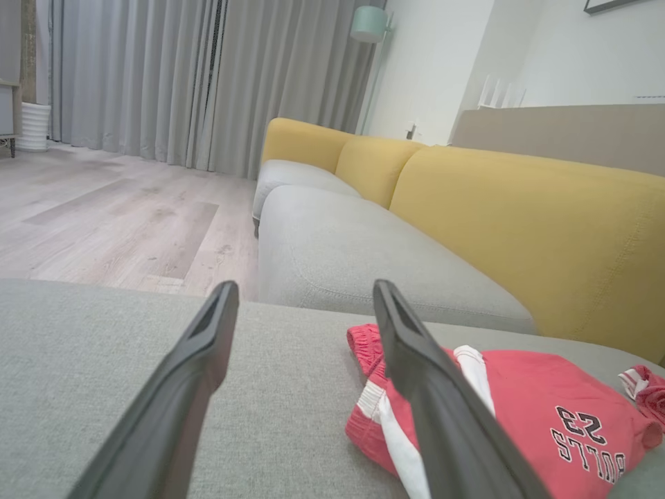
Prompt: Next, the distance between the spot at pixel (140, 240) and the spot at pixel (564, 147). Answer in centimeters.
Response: Approximately 168.0 cm.

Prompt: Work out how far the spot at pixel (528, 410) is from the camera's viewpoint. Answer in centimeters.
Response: Approximately 28.9 cm.

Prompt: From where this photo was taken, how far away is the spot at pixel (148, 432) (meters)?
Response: Approximately 0.058 m.

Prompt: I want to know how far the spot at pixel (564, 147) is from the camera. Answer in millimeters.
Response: Approximately 1238 mm.

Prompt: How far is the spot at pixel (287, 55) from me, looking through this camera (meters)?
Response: Approximately 3.291 m.

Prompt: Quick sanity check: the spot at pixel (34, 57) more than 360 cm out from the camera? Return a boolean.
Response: False

